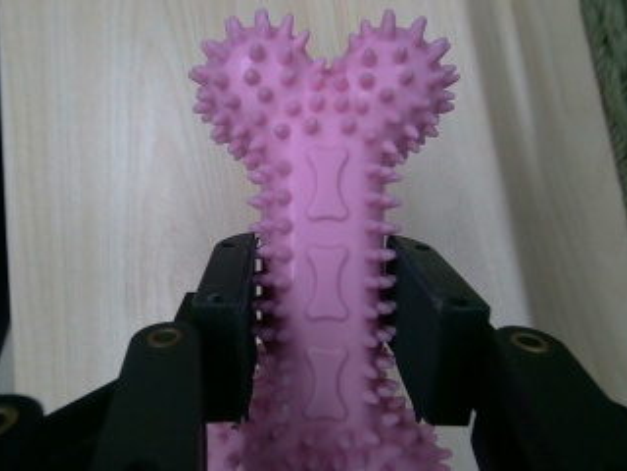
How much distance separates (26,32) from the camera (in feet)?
0.573

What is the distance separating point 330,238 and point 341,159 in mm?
15

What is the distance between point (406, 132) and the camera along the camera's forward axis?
8.3 centimetres

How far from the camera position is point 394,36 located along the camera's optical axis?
0.080 metres

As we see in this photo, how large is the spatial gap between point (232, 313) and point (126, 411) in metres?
0.021

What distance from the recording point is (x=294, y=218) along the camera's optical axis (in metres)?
0.078

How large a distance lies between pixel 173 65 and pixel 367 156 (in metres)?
0.130

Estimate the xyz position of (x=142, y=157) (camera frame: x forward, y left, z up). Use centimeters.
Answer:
(16.9, 7.0, 3.2)

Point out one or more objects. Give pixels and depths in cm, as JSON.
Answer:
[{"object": "pink spiked bone toy", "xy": [324, 285], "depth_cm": 7.6}]

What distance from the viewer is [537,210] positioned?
6.67 inches

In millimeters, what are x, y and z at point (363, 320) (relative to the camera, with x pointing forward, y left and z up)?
(77, -9, -15)

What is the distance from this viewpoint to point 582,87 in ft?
0.577

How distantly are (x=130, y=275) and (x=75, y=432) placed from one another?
0.368ft

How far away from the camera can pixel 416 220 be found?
0.168 meters

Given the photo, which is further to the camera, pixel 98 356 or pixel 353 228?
pixel 98 356

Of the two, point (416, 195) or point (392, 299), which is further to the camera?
point (416, 195)

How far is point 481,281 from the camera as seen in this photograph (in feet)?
0.542
